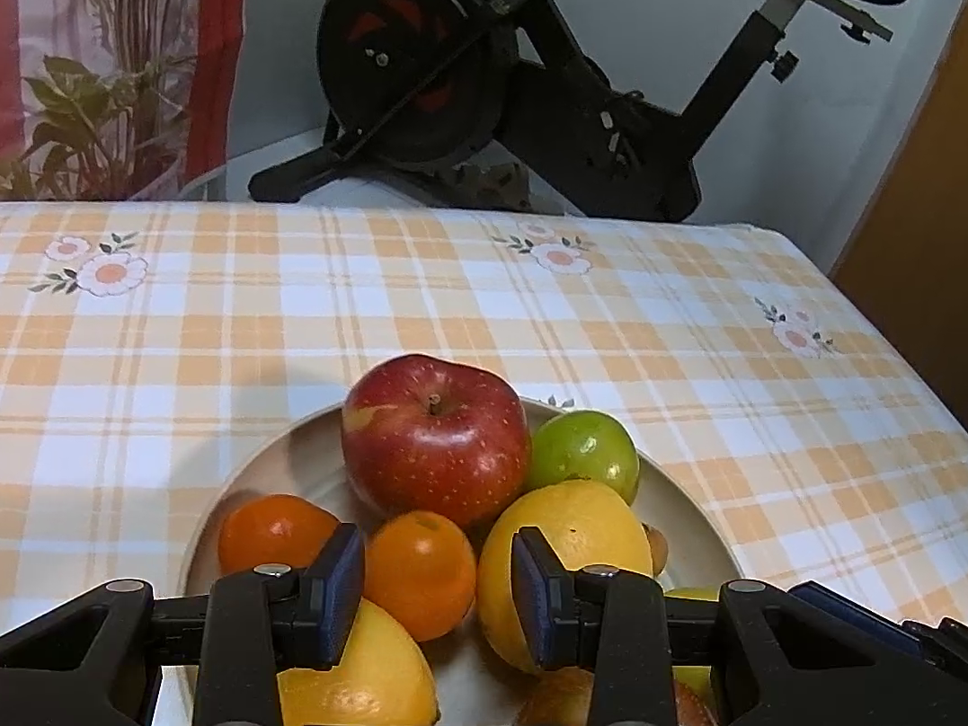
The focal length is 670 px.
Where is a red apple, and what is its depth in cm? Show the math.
Pixel: (435, 437)
Endpoints: (342, 423), (529, 456)
Size in pixels = √((529 - 342)² + (456 - 423)²) = 190 px
Physical size ≈ 6.1 cm
Depth = focal length · physical size / size in pixels = 670 · 6.1 / 190 = 21.5 cm
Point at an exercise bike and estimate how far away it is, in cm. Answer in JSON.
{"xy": [425, 75], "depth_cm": 119.4}
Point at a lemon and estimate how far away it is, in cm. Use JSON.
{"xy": [584, 517], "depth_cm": 18.9}
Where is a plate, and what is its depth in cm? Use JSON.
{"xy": [480, 692], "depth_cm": 20.1}
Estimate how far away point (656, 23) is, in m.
1.160
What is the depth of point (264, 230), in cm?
37.4
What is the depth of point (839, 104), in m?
1.026
